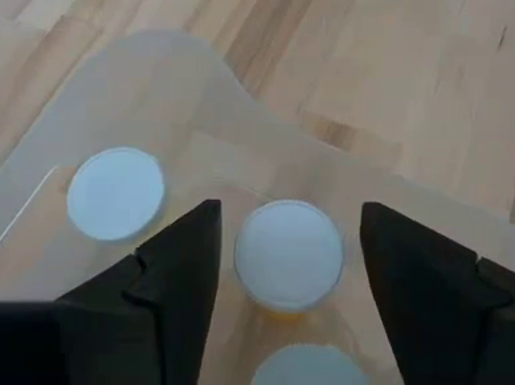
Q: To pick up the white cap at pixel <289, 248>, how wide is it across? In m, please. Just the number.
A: 0.023
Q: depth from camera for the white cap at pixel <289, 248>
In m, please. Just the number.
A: 0.092
